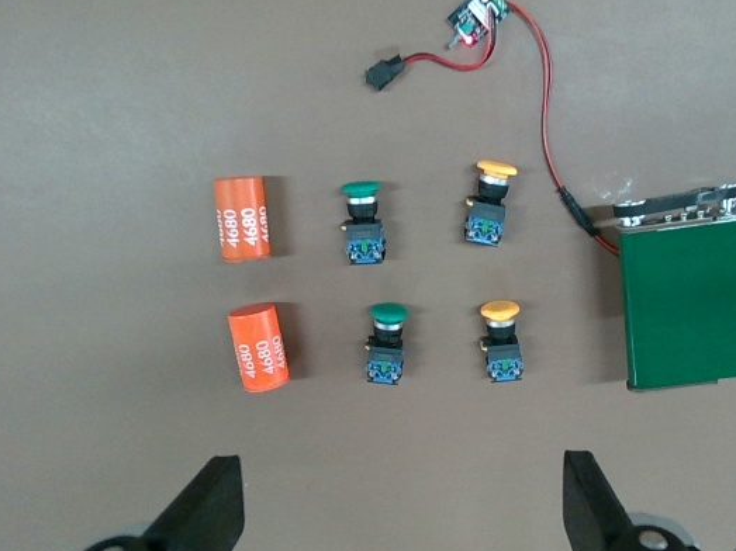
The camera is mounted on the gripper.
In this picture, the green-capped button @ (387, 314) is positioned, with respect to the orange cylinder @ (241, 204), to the right.
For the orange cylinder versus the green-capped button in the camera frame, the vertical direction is up.
